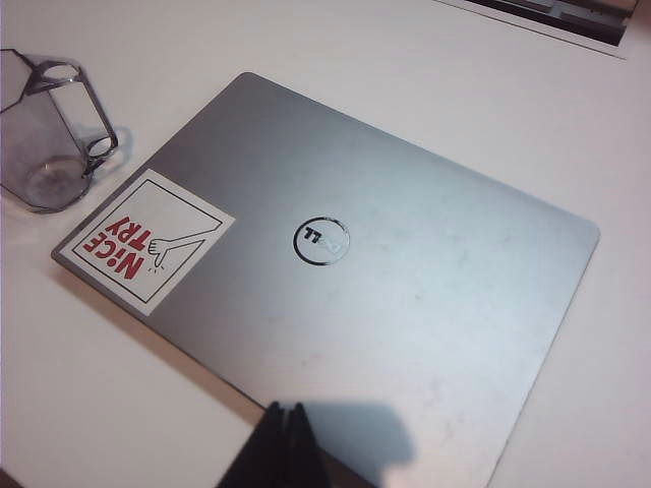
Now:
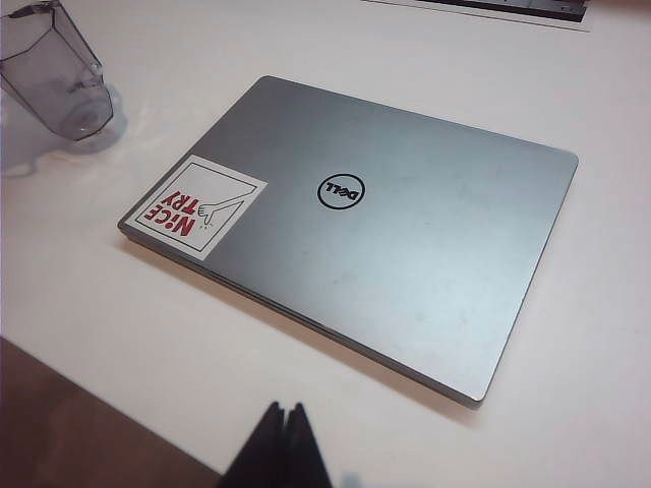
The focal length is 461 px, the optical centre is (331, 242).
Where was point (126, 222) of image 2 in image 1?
[61, 251]
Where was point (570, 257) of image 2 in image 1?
[576, 353]
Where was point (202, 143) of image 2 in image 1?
[163, 155]
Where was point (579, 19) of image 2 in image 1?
[616, 42]
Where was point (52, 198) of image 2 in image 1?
out of view
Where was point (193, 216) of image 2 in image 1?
[142, 253]
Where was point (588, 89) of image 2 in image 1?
[616, 135]
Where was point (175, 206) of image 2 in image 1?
[121, 237]
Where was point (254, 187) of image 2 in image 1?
[219, 222]
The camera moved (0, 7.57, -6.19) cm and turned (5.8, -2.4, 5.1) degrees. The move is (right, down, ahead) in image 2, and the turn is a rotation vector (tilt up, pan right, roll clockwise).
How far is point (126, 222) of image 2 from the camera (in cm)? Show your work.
Same point in image 1: (61, 251)
Lens distortion: small
With the camera's turn undone = (61, 251) rotated by (-5.8, 2.4, -5.1) degrees = (88, 320)
Disparity in y = 320 - 222 = 98 px
Pixels from centre = 320 - 242 = 78 px
Depth = (focal length * move down - pixels from centre * move ahead) / disparity = (461 * 7.57 - 78 * (-6.19)) / 98 = (3489.77 - (-482.82)) / 98 = 3972.59 / 98 = 40.5 cm
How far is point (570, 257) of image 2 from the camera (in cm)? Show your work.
Same point in image 1: (576, 353)
Lens distortion: small
With the camera's turn undone = (576, 353) rotated by (-5.8, 2.4, -5.1) degrees = (620, 382)
Disparity in y = 382 - 257 = 125 px
Pixels from centre = 382 - 242 = 140 px
Depth = (focal length * move down - pixels from centre * move ahead) / disparity = (461 * 7.57 - 140 * (-6.19)) / 125 = (3489.77 - (-866.6)) / 125 = 4356.37 / 125 = 34.9 cm
